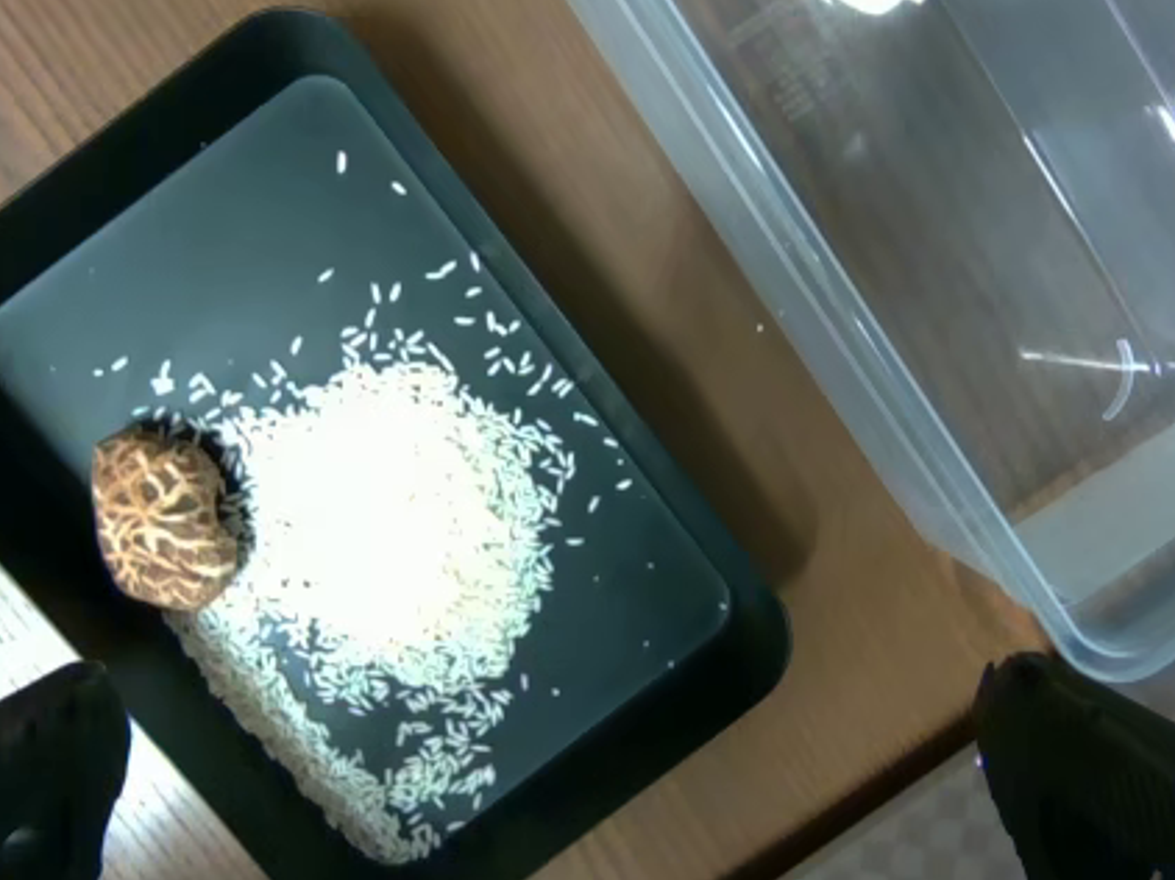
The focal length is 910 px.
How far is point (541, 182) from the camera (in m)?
0.323
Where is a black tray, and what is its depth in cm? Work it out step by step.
Location: (148, 263)
Edge pixels: (64, 162), (579, 833)
Span in pixels = sqrt((579 - 64)**2 + (833 - 162)**2) = 846 px
Real span ~ 28.5 cm
Depth = focal length * real span / span in pixels = 910 * 28.5 / 846 = 30.7 cm
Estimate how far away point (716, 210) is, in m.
0.311
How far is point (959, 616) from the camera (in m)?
0.345
